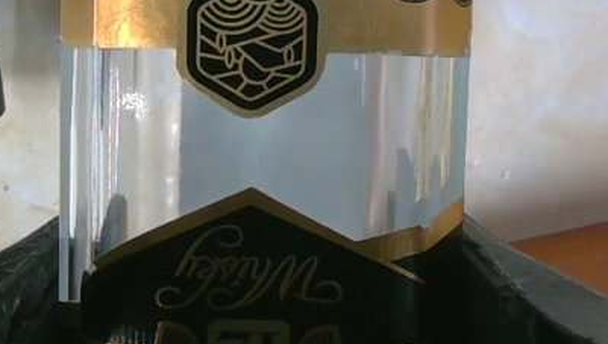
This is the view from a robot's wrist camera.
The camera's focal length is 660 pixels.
Query: Of the point at x=126, y=275 and the point at x=539, y=5, which lies nearer to the camera?
Result: point at x=126, y=275
Query: distance camera the point at x=602, y=238
(Unit: cm) Just the number.
Result: 20.1
Query: Determine the additional camera distance of the point at x=593, y=131 over the point at x=279, y=65. (Unit: cm) Just the number.
Result: 11.5
Query: the camera and the point at x=396, y=209 more than 20 cm apart?
Result: No
Query: depth of the point at x=347, y=118
(Unit: cm) Just the number.
Result: 9.0
Query: how far is it the point at x=347, y=118 to the point at x=396, y=209
(Unit: cm) Just the number.
Result: 1.5
